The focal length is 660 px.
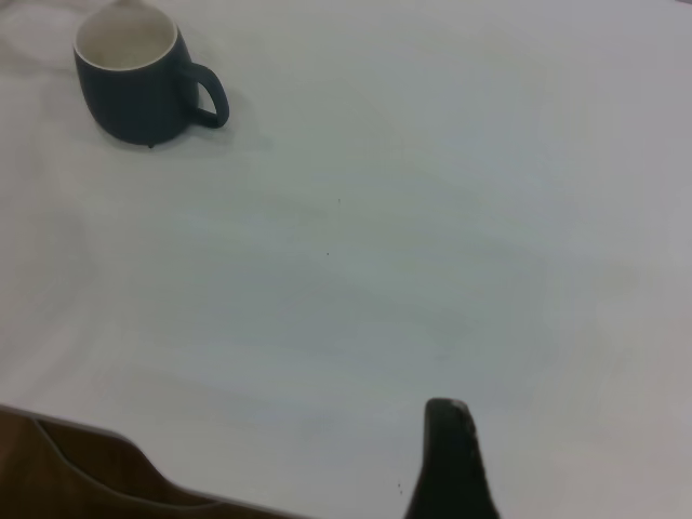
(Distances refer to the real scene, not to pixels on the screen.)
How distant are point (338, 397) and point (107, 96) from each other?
29.6cm

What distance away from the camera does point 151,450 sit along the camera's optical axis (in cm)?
45.3

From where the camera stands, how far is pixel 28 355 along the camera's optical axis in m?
0.485

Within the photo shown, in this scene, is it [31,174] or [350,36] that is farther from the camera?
[350,36]

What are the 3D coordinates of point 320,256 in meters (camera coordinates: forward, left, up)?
(0.530, 0.016, 0.007)

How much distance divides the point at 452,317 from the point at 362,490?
0.479 feet

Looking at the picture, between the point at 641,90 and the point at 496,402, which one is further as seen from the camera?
the point at 641,90

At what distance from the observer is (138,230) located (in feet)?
1.766

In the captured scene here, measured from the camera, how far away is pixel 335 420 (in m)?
0.466

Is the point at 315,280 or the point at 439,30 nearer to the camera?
the point at 315,280

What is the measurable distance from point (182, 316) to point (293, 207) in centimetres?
13.0

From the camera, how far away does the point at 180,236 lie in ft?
1.762

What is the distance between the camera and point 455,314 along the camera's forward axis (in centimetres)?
50.7

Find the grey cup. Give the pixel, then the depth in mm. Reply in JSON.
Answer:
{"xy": [135, 81], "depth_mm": 506}

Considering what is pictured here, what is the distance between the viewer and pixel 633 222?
0.552 metres

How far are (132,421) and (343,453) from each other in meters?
0.149

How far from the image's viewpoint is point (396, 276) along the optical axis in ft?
1.714

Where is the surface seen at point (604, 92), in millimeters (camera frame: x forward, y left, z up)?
(623, -248, 162)
